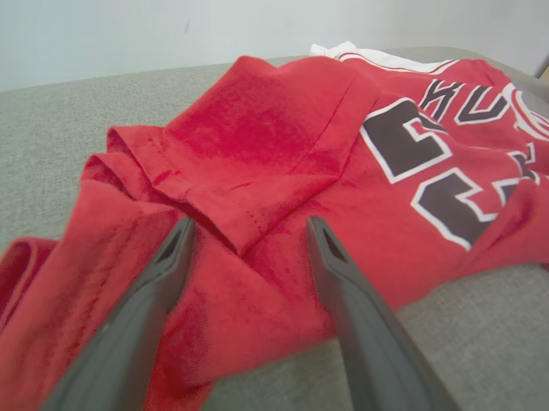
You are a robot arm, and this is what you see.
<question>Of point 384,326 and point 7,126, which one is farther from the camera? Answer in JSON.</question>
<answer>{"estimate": "point 7,126"}</answer>
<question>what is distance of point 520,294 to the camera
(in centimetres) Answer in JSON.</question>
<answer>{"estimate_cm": 13.5}</answer>
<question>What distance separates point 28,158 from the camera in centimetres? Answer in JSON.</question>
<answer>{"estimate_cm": 13.3}</answer>
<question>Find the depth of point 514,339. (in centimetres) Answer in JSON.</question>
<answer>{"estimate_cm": 11.9}</answer>
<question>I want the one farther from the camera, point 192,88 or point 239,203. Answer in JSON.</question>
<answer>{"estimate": "point 192,88"}</answer>
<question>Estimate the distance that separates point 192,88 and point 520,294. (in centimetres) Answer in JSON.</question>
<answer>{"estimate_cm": 24.7}</answer>
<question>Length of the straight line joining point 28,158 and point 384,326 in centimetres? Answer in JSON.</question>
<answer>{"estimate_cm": 17.9}</answer>
